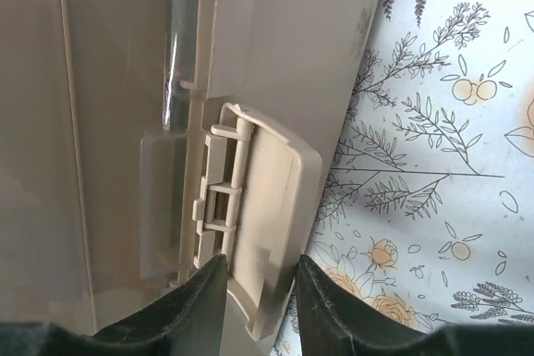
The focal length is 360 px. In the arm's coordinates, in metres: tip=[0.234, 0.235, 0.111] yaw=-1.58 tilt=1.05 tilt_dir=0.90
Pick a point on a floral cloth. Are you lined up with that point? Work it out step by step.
Floral cloth: pixel (436, 226)
Going straight down, the gripper lands at: (265, 262)
Offset right in the image ≈ 0.021 m
Offset up in the image ≈ 0.002 m
Image right, in the arm's axes = (cos(yaw), sin(yaw)) = (cos(-1.58), sin(-1.58)) = (-0.009, -1.000)
Image up, in the arm's axes = (-sin(yaw), cos(yaw)) = (1.000, -0.009)
Move = offset right × image right + offset up × image up = 0.021 × (-0.009, -1.000) + 0.002 × (1.000, -0.009) = (0.002, -0.021) m
New position = tip + move = (0.234, 0.235) + (0.002, -0.021) = (0.236, 0.214) m
Distance to move = √(0.002² + (-0.021)²) = 0.021 m
Lined up (within 0.02 m)? 0.021 ≥ 0.02, so no
